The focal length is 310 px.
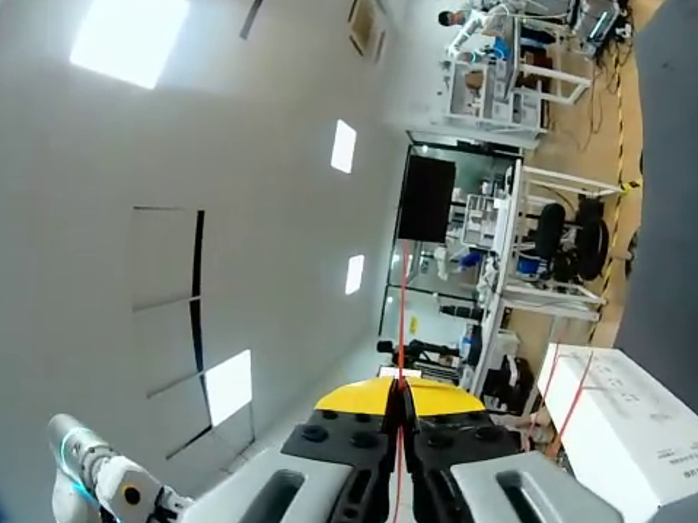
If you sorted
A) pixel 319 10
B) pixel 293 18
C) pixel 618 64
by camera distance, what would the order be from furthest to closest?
pixel 319 10 → pixel 293 18 → pixel 618 64

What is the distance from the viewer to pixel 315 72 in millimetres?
2629

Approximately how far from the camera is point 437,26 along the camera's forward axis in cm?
381.8

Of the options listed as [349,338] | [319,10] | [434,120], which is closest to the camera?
[319,10]

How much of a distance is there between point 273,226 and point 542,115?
12.680ft

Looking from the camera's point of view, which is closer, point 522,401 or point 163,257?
point 163,257

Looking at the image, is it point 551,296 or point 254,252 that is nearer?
point 551,296

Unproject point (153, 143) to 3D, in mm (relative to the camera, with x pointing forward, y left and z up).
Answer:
(1394, 1139, 629)

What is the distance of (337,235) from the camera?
404.5 cm

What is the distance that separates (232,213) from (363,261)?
323.5 cm

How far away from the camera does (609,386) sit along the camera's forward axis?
0.189 metres

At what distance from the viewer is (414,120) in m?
4.380

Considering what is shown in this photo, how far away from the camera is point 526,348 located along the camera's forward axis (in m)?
3.032

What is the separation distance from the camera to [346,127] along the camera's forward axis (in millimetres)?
3563

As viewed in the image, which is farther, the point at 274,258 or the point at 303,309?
the point at 303,309

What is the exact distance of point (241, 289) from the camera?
2.478 meters

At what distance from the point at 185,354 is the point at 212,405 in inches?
23.70

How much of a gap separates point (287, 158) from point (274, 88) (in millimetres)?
674

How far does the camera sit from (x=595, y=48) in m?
1.370

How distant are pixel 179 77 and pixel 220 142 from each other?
0.580m

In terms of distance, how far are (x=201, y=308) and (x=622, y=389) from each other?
2312mm

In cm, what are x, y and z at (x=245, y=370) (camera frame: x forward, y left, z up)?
(263.8, 99.1, -101.0)

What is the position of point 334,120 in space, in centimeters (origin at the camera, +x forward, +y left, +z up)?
(327.4, 21.1, 160.9)
